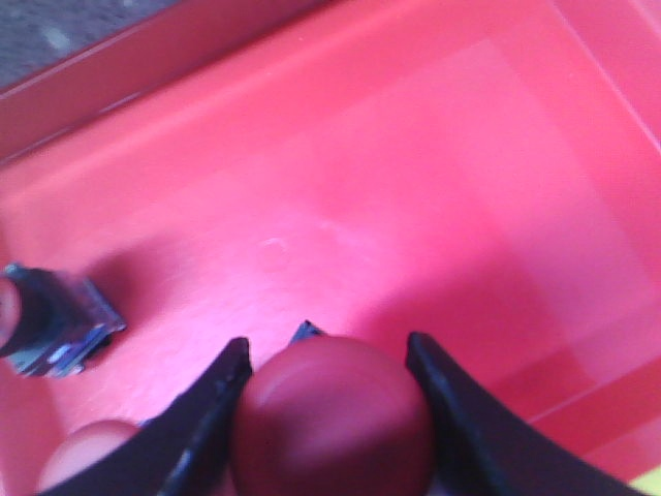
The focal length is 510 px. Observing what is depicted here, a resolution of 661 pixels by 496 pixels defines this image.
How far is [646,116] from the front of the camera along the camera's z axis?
22.4 centimetres

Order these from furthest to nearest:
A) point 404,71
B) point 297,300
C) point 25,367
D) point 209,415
point 404,71
point 297,300
point 25,367
point 209,415

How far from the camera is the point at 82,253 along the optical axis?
24.4 centimetres

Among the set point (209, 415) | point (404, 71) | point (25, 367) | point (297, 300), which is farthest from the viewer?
point (404, 71)

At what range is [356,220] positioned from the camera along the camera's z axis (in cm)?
23.3

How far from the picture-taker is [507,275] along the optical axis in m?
0.219

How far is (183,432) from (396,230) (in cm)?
16.6

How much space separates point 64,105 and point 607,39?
0.248 metres

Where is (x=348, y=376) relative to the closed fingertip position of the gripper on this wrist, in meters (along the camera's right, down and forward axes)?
(0.001, -0.008, -0.028)

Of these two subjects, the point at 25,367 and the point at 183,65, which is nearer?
the point at 25,367

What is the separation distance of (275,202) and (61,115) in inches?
4.35

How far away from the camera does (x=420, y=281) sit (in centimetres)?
22.3

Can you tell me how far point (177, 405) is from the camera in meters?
0.084

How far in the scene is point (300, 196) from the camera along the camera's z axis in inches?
9.43

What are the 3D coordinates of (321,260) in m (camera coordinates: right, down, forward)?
(-0.003, 0.011, 0.231)

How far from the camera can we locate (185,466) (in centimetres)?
6.7

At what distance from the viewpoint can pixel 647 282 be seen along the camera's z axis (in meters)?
0.212

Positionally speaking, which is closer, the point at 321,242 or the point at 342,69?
the point at 321,242

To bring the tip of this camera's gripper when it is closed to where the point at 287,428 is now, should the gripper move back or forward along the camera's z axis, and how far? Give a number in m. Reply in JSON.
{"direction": "back", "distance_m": 0.032}

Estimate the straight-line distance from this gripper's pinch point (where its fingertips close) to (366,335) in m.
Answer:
0.105

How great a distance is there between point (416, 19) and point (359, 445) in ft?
0.744

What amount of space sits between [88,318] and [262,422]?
0.150m

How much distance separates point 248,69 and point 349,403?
0.210 meters

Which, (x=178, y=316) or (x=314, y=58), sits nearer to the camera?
(x=178, y=316)

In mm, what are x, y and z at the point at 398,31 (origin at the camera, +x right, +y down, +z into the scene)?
(35, -102, 255)

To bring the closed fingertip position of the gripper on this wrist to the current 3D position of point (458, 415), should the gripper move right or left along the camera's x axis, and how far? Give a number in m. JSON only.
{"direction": "right", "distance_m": 0.017}

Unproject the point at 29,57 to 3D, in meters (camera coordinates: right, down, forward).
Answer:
(-0.117, -0.070, 0.201)
